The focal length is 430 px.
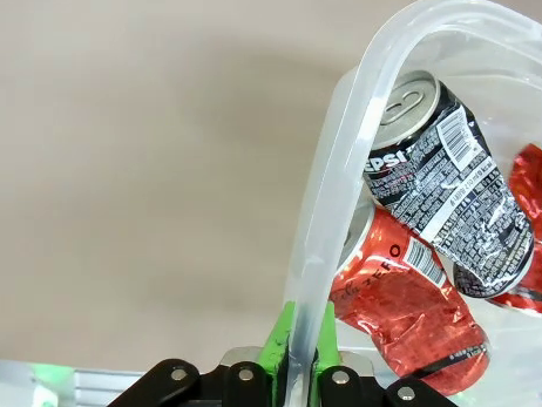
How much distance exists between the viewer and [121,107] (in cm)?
30.6

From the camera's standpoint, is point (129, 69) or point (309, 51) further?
point (309, 51)

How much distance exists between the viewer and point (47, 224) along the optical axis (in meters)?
0.311

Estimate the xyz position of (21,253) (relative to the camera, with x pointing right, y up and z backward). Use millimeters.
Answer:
(-207, -39, -309)

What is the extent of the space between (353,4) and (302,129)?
0.120 m

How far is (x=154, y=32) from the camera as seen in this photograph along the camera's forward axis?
298 mm

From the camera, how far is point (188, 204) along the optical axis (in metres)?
0.342

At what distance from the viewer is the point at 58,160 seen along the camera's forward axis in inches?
11.85

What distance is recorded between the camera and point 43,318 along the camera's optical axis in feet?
1.076

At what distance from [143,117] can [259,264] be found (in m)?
0.161

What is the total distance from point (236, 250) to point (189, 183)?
2.84 inches

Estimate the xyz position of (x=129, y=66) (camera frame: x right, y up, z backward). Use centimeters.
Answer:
(-10.7, 10.5, -30.0)

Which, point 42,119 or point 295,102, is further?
point 295,102

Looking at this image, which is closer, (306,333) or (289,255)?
(306,333)

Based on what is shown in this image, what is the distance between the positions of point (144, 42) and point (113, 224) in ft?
0.477

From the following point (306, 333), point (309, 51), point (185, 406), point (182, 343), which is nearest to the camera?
point (185, 406)

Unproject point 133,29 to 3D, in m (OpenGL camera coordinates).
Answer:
(-0.104, 0.132, -0.292)

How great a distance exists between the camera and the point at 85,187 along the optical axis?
0.313m

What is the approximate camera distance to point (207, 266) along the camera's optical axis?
0.361 meters

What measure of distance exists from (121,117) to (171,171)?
5.9cm

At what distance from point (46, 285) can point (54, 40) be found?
19.9 centimetres

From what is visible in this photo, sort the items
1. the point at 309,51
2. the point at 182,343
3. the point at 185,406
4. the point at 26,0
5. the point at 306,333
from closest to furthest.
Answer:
the point at 185,406
the point at 306,333
the point at 26,0
the point at 309,51
the point at 182,343

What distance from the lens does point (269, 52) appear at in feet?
1.074
